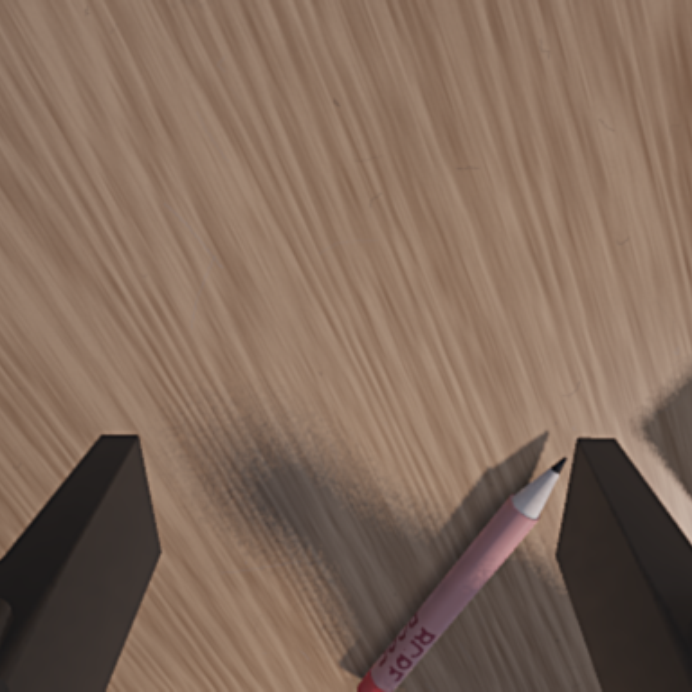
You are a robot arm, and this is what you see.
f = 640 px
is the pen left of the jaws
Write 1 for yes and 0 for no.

0

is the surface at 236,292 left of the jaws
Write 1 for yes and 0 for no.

1

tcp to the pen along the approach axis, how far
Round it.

Estimated 0.07 m.

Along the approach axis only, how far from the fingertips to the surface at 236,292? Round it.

The surface at 236,292: 0.08 m.

